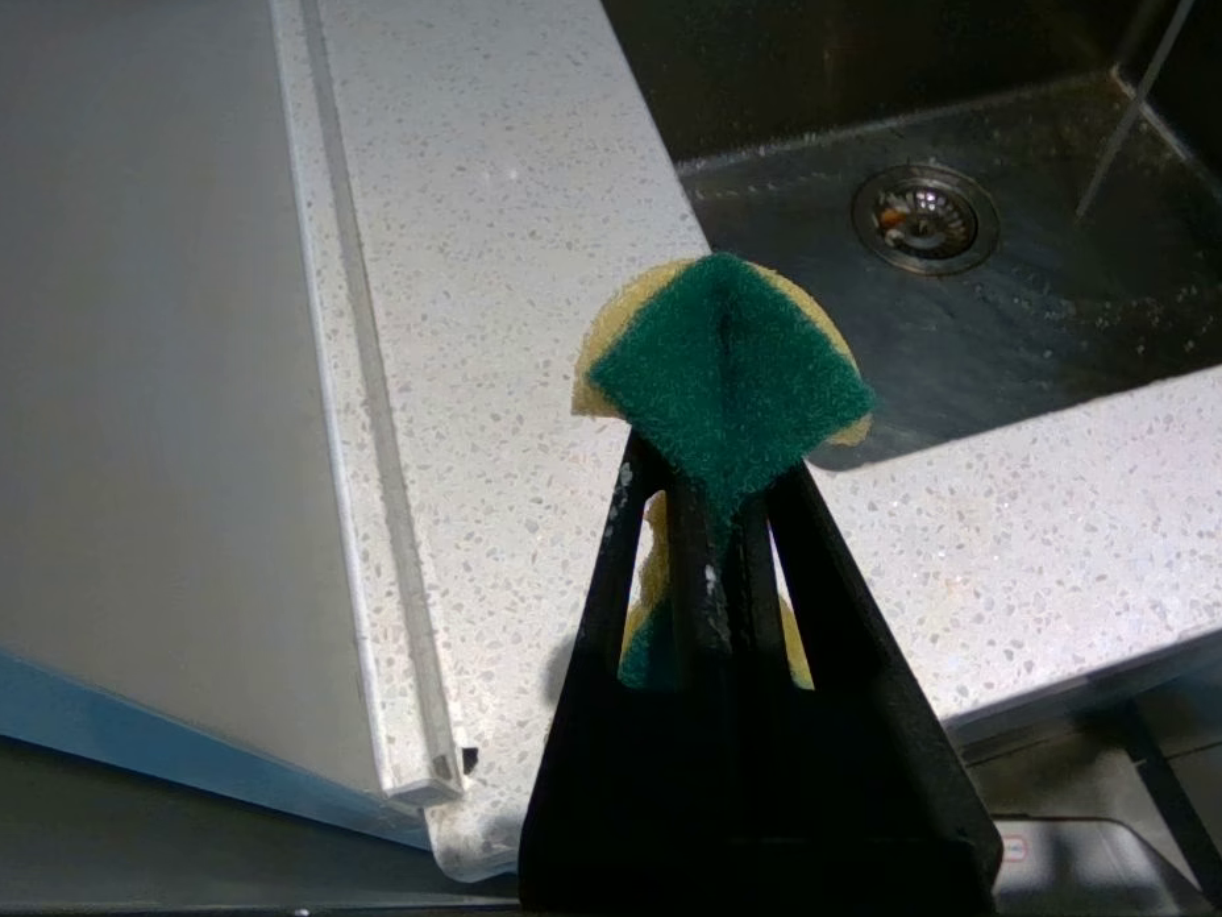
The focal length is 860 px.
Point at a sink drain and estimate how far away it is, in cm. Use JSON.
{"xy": [927, 224], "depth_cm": 69.8}
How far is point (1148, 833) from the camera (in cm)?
99.3
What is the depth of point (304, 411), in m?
0.282
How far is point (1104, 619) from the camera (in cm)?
30.6
